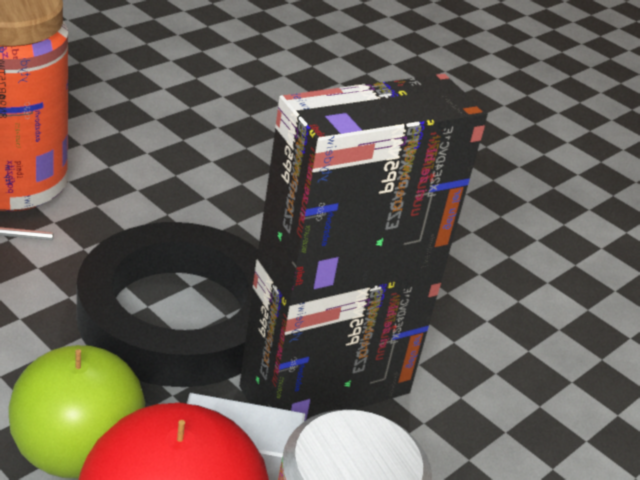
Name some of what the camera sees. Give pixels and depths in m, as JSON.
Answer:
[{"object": "box", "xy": [355, 240], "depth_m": 0.492}]

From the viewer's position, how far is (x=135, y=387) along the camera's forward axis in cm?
50.3

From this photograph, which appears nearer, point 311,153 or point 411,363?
point 311,153

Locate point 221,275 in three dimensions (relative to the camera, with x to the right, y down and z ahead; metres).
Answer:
(-0.059, 0.021, 0.636)

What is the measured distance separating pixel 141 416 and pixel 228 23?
526mm

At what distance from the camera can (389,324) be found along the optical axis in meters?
0.543

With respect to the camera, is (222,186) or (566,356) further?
(222,186)

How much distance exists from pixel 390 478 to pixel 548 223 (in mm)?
410

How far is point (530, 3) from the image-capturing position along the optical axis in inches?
40.88

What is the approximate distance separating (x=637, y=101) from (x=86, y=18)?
0.467 m

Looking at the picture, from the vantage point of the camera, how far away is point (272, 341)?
1.719ft

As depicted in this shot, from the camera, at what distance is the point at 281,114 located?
0.469 m

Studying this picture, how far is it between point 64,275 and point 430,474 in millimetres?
321

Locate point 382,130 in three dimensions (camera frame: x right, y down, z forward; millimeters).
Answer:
(27, -47, 457)

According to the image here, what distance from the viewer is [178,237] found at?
63.2 cm

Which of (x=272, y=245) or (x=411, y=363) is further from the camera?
(x=411, y=363)

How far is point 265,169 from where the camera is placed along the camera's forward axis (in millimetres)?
745

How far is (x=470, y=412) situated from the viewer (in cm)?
58.7
